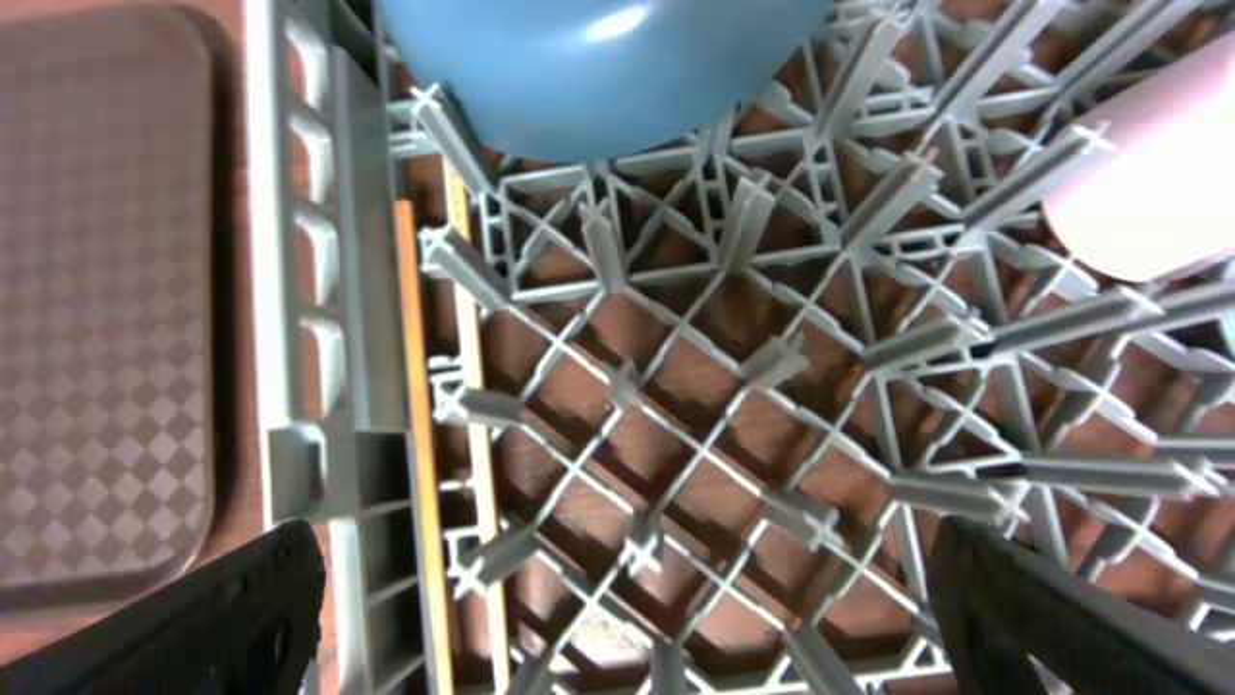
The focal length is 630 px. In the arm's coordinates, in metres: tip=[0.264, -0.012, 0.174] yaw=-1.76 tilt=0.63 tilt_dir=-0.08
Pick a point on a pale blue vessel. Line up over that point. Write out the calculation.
Pale blue vessel: at (585, 78)
Spot straight below the gripper: (644, 507)
Error right in the picture ~ -0.016 m
Error up in the picture ~ 0.142 m
Picture right, in the arm's axes = (cos(yaw), sin(yaw)) = (cos(-1.76), sin(-1.76)) = (-0.188, -0.982)
Picture up, in the arm's axes = (-sin(yaw), cos(yaw)) = (0.982, -0.188)
Move = error right * picture right + error up * picture up = -0.016 * (-0.188, -0.982) + 0.142 * (0.982, -0.188) = (0.142, -0.011) m
New position = tip + move = (0.264, -0.012) + (0.142, -0.011) = (0.406, -0.023) m
Length of the move = sqrt(0.142**2 + (-0.011)**2) = 0.142 m
Lined up before the move (within 0.02 m)? 0.142 >= 0.02, so no
